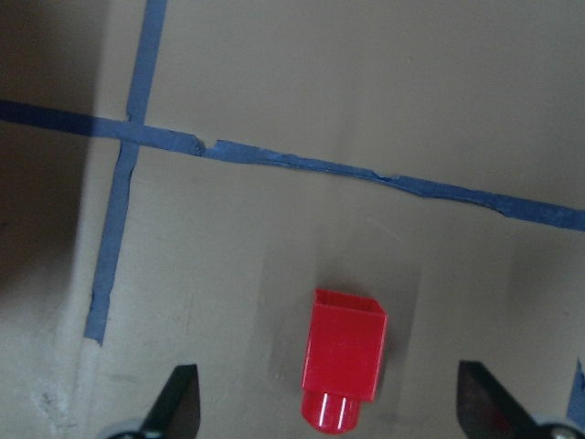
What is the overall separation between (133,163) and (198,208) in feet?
0.128

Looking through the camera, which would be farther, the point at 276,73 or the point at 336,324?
the point at 276,73

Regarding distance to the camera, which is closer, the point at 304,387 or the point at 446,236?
the point at 304,387

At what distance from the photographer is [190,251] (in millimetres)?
209

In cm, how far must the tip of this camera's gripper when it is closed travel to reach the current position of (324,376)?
1.7

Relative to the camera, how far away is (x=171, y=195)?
20.9cm

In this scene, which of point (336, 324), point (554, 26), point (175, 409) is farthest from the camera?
point (554, 26)

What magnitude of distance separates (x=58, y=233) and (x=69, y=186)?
0.024m

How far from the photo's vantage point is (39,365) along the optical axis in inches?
8.46

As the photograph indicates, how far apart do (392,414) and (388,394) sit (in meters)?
0.010

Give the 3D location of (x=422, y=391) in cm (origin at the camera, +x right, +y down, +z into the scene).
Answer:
(6.2, 8.4, 20.7)

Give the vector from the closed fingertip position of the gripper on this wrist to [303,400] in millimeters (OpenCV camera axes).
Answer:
(-8, 22, 28)

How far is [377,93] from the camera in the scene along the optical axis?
20.2cm

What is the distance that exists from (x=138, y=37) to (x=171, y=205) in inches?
3.28

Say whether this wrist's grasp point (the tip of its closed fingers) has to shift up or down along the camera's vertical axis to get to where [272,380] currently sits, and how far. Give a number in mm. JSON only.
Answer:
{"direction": "down", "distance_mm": 22}

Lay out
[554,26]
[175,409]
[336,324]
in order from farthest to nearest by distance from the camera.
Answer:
[554,26] → [336,324] → [175,409]

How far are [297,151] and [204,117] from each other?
1.90 inches

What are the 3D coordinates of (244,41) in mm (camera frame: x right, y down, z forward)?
(-24, -85, 204)

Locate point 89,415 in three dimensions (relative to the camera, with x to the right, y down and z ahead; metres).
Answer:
(-0.104, 0.099, 0.214)

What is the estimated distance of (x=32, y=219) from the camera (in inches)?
8.35

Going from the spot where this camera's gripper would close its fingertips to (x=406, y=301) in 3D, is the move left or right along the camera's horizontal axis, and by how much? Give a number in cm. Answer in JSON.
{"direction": "right", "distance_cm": 4.2}

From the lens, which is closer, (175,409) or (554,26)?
(175,409)

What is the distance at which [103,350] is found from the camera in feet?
0.699

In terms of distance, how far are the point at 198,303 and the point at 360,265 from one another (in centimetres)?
8.2

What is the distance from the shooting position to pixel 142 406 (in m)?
0.213

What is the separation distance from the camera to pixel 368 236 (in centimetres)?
20.5

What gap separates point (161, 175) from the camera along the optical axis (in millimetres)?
209
